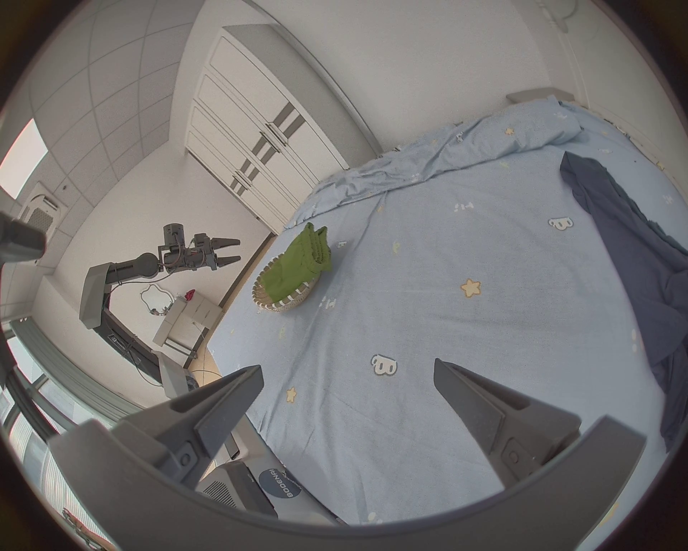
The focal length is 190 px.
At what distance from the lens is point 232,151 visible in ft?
4.84

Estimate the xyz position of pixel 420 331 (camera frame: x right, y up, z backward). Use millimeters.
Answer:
(131, -94, -294)

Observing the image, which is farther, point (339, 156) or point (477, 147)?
point (339, 156)

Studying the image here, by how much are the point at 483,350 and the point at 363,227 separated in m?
0.51

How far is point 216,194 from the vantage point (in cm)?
274.5

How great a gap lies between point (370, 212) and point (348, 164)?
835 mm

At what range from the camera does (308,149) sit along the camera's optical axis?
1244 mm

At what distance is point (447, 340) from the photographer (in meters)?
0.26

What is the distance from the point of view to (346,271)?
0.53 meters

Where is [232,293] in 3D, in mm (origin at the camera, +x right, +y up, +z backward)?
(-2015, -321, -3074)

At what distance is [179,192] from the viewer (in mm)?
2314

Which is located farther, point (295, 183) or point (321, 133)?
point (295, 183)

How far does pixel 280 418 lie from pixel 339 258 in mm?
474

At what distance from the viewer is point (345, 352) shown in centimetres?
36.1

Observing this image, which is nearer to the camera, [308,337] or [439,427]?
[439,427]

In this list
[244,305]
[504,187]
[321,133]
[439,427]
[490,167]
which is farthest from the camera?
[321,133]

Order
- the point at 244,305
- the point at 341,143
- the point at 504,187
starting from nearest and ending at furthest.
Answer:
the point at 504,187 < the point at 244,305 < the point at 341,143

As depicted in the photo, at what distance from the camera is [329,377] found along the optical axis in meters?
0.34

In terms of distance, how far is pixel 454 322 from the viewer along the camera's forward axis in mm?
266

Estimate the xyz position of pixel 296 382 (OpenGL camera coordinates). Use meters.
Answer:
(-0.108, -0.243, -0.384)

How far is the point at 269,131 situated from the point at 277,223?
122.5cm

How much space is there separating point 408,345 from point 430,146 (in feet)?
2.42

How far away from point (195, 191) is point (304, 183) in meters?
2.45
